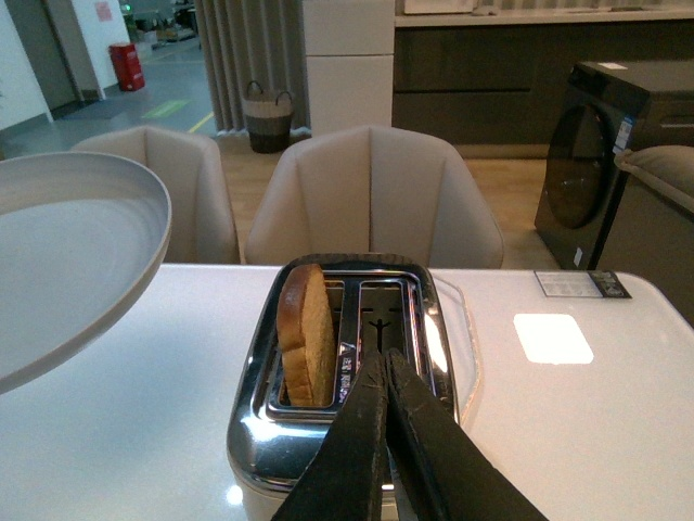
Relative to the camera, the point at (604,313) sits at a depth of 25.8 in.
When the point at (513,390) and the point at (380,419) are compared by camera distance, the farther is the point at (513,390).
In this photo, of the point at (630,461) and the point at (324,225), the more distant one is the point at (324,225).
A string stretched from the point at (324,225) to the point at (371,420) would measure 33.1 in.
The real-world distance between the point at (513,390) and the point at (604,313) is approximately 9.3 in.
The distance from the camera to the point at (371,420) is 2.9 in.
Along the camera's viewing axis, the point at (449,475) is 2.5 in out.
